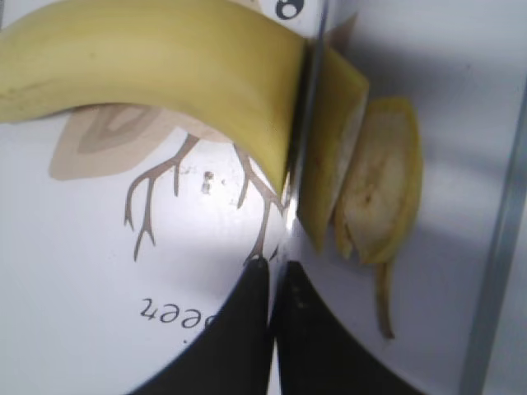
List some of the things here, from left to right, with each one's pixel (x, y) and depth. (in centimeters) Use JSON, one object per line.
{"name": "white cutting board", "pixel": [82, 315], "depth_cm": 17.5}
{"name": "yellow banana", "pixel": [232, 68], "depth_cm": 12.0}
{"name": "banana slice", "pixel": [320, 181], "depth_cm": 12.9}
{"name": "banana slice", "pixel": [378, 204], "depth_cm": 13.2}

